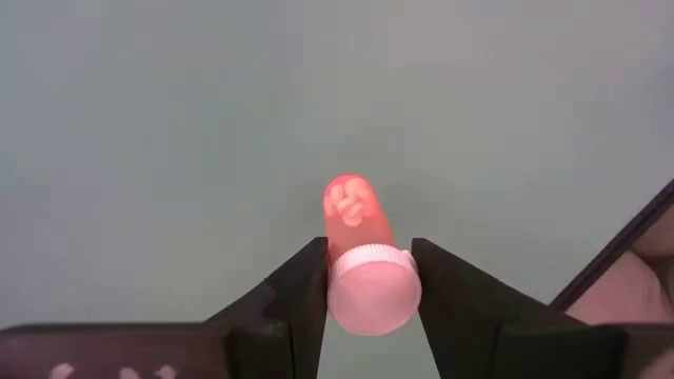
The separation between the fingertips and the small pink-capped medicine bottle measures 1 inch.
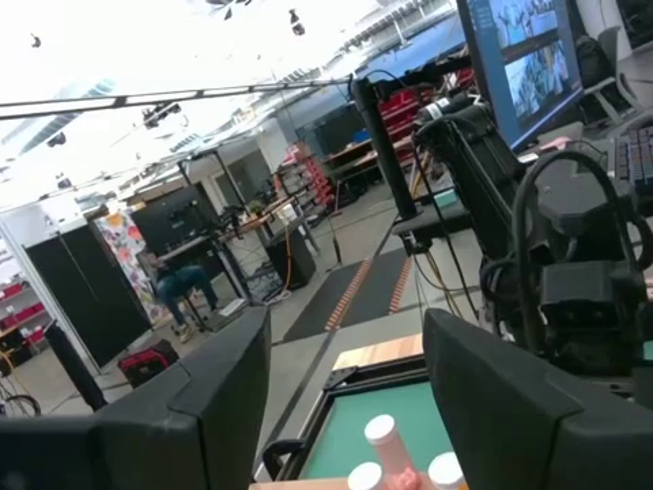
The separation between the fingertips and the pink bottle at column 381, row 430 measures 11 inches.
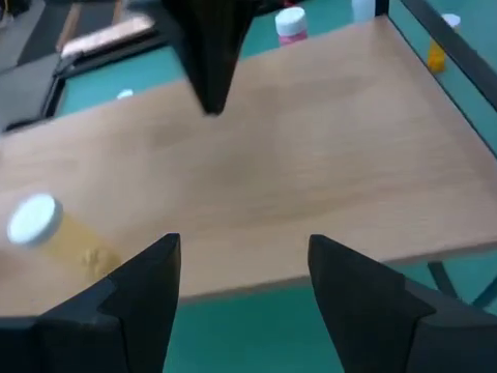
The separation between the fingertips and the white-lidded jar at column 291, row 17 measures 16 inches.
